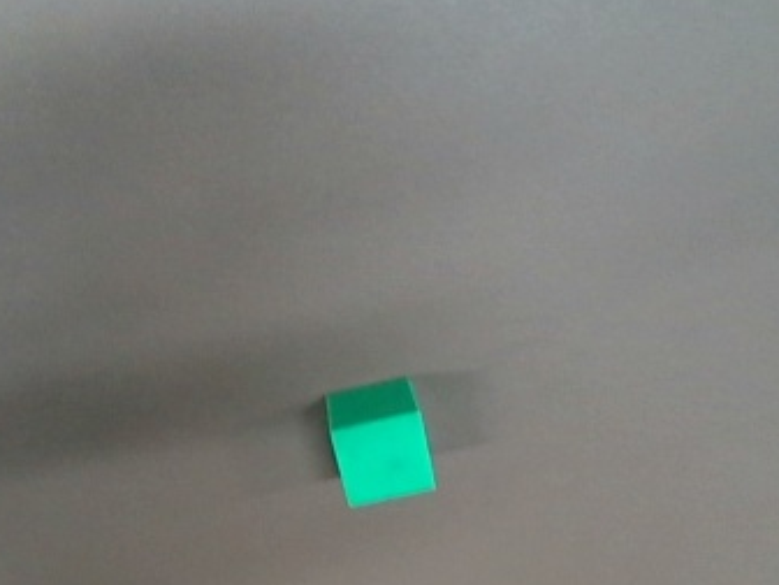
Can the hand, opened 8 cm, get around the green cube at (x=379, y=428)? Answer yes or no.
yes
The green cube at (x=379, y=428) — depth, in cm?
I'd say 34.6 cm.
